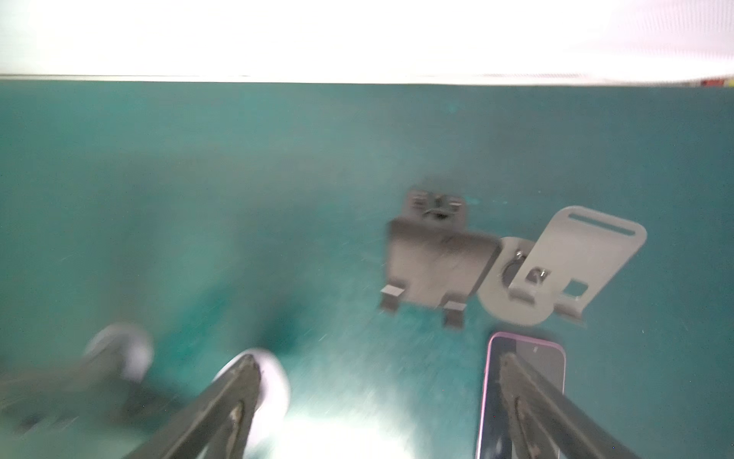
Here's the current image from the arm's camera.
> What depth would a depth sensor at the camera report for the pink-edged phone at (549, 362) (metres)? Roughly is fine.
0.26 metres.
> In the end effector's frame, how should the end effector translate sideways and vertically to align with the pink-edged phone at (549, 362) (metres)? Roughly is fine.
0.18 metres right; 0.14 metres down.
